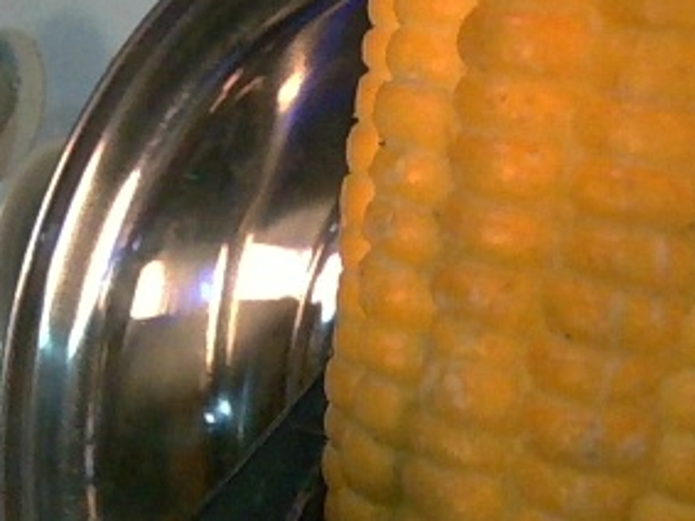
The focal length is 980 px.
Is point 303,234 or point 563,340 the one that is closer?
point 563,340

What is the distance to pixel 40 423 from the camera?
0.853 feet

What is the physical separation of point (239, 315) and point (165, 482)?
0.046 metres

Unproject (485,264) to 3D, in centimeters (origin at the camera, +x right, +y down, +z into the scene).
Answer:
(0.9, 0.0, 6.6)

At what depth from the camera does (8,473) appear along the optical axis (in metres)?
0.261

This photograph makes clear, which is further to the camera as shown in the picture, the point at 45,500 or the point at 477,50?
the point at 45,500

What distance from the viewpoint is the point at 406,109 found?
6.8cm

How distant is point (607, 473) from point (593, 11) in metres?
0.030

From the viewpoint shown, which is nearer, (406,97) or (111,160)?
(406,97)

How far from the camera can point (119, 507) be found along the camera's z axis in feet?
0.864

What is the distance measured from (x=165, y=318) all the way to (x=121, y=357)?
1.4cm

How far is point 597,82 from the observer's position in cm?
6.1

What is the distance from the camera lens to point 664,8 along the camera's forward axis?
5.9 cm

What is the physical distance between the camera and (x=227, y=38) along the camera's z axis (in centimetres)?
23.0

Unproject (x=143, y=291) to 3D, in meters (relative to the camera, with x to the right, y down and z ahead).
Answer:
(-0.051, 0.007, 0.263)

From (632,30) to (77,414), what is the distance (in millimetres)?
225

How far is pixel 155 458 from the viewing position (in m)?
0.270

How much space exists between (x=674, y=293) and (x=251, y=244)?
0.701 feet

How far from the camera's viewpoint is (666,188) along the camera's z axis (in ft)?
0.199

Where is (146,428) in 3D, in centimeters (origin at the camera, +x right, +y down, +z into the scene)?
(-5.1, 4.3, 26.9)

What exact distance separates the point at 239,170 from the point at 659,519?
0.204 m
